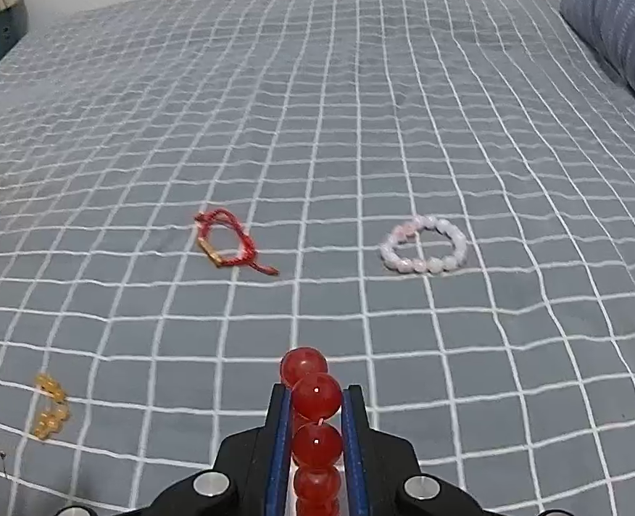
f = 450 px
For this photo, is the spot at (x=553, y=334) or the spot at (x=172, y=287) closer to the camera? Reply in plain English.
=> Looks like the spot at (x=553, y=334).
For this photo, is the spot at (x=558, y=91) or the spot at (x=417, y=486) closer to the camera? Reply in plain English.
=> Looks like the spot at (x=417, y=486).
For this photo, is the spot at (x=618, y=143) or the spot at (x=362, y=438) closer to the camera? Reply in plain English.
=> Looks like the spot at (x=362, y=438).
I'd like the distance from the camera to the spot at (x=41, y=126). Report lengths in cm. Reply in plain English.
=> That's 63.2 cm.
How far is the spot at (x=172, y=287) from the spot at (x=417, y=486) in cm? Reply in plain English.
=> Best guess: 30.4 cm.
